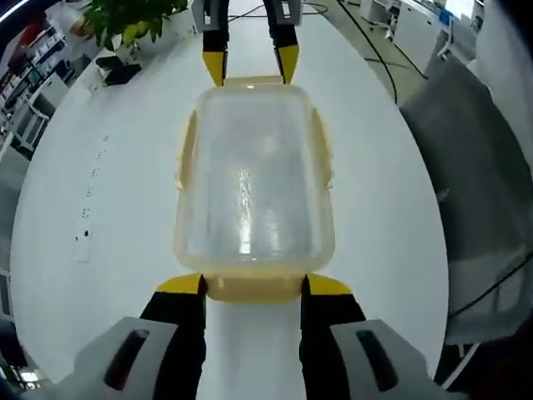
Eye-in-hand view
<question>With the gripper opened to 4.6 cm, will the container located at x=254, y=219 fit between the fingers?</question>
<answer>nope</answer>
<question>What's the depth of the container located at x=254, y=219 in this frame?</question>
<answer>~12.9 cm</answer>
